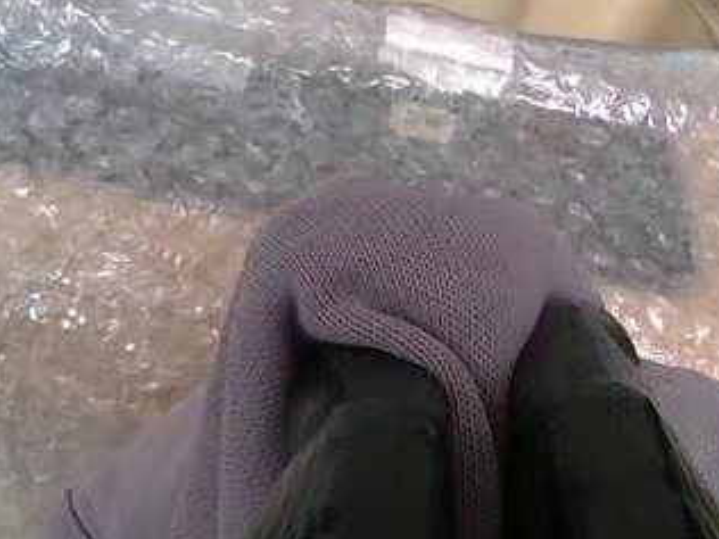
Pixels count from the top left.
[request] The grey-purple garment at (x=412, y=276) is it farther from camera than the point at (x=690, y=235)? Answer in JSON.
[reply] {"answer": false}
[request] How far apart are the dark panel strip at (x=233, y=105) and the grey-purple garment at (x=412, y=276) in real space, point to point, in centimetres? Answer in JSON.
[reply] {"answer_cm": 16.7}
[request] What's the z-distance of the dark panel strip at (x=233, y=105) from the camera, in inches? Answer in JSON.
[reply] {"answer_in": 9.5}
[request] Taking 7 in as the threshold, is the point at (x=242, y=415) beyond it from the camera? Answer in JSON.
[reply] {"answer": false}
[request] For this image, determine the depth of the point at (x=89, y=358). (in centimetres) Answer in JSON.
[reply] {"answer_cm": 21.8}
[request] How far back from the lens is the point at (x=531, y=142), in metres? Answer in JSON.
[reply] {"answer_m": 0.267}
